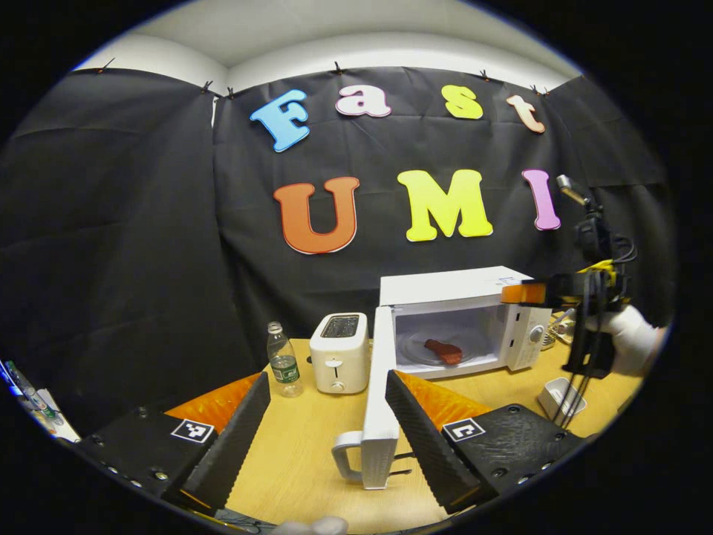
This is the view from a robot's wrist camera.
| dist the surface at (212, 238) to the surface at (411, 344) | 28 inches |
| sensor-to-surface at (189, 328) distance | 23 inches |
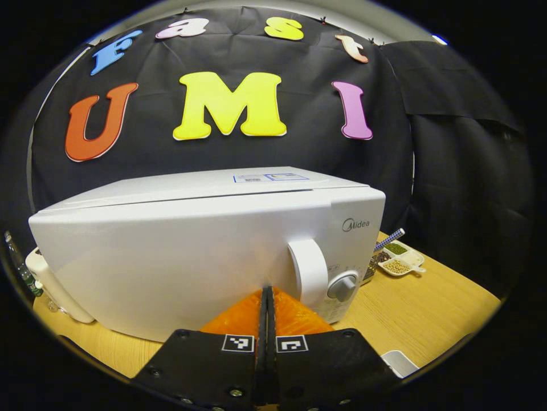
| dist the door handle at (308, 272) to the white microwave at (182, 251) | 3 inches |
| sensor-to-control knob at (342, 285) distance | 6 inches |
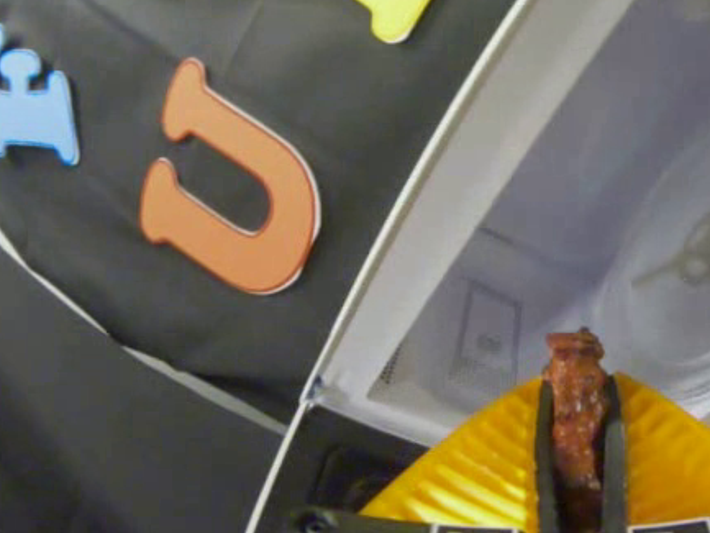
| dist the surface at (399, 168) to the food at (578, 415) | 21 inches |
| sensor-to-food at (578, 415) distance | 4 inches |
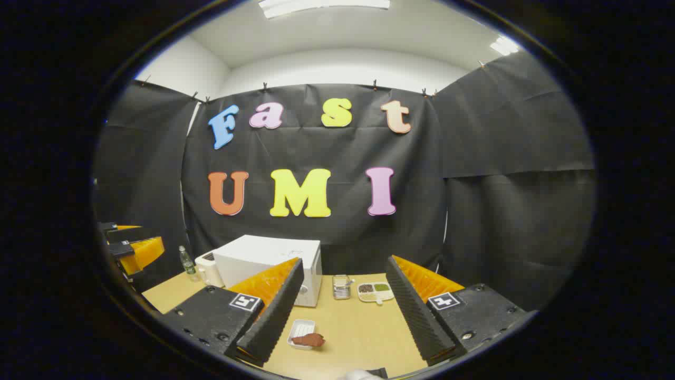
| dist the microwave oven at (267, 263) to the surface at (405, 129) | 44 inches |
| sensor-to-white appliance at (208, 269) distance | 19 inches |
